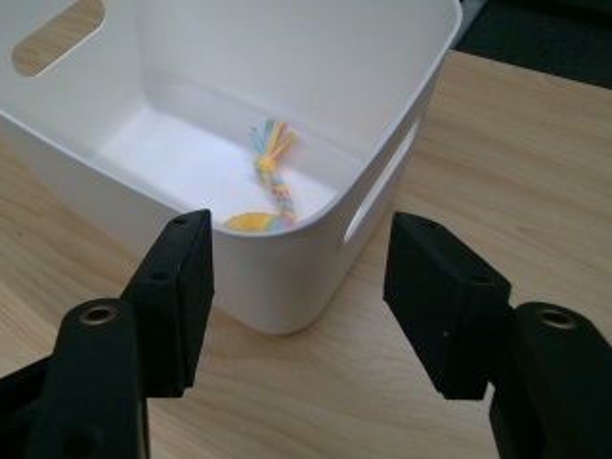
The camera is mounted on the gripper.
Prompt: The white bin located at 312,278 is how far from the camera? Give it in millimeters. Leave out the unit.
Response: 192

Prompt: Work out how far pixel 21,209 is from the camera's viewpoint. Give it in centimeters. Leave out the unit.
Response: 32.4

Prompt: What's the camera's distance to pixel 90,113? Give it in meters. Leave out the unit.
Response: 0.330

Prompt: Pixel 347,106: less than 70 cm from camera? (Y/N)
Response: Y

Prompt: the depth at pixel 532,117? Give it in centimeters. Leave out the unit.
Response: 36.8

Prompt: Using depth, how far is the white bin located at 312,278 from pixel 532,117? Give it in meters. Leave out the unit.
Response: 0.281

